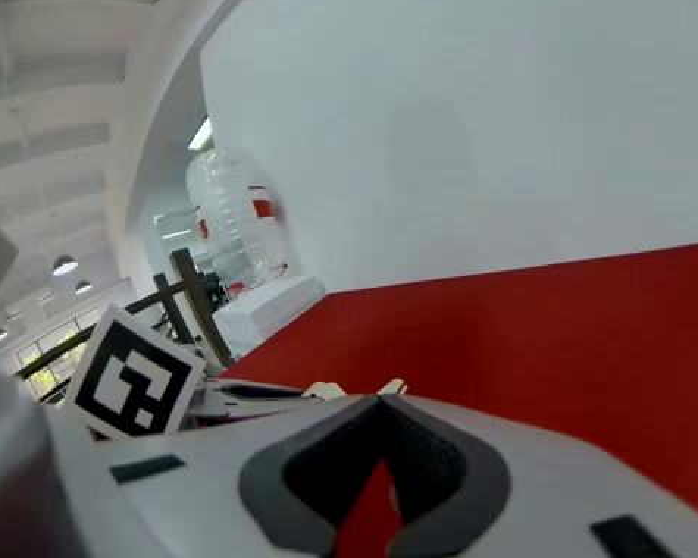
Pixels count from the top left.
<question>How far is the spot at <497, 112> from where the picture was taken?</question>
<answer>approximately 36.2 cm</answer>
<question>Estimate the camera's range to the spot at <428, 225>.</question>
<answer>approximately 53.8 cm</answer>
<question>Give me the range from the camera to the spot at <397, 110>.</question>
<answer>approximately 47.4 cm</answer>
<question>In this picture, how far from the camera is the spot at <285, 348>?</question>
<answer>approximately 48.5 cm</answer>
